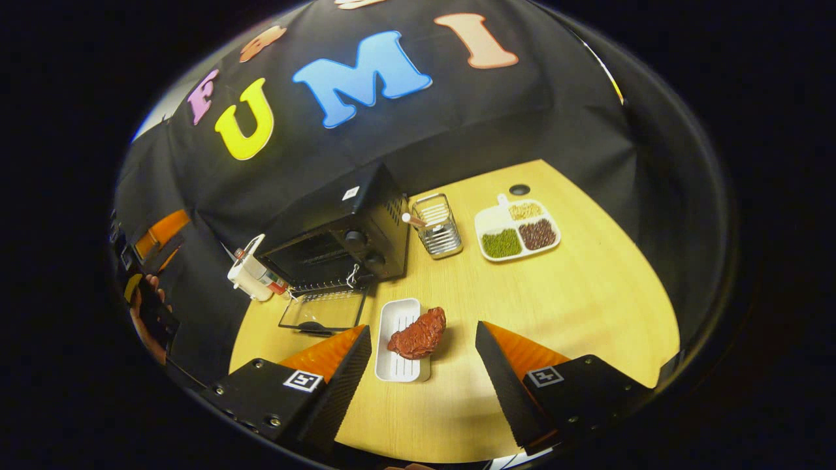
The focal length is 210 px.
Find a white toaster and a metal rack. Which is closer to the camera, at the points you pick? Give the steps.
White toaster: pixel (248, 274), depth ~ 49.4 cm
Metal rack: pixel (439, 227), depth ~ 42.6 cm
Depths: 42.6 < 49.4
Closer: metal rack
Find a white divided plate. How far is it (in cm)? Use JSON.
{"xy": [517, 230], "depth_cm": 37.6}
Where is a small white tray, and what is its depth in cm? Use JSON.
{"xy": [386, 357], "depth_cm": 27.5}
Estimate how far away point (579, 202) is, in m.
0.367
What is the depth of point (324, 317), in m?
0.410
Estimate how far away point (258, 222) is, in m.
0.678
